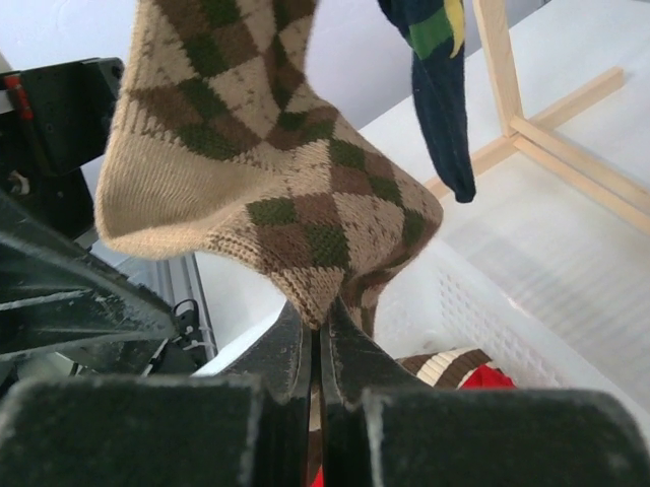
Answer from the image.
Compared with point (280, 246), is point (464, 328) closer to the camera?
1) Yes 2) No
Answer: 2
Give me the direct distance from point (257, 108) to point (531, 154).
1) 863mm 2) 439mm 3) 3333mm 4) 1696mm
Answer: 2
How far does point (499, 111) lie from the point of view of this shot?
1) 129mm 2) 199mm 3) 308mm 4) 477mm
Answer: 4
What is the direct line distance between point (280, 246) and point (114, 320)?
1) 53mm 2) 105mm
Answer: 2
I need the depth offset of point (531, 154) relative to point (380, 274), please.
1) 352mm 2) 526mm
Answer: 1
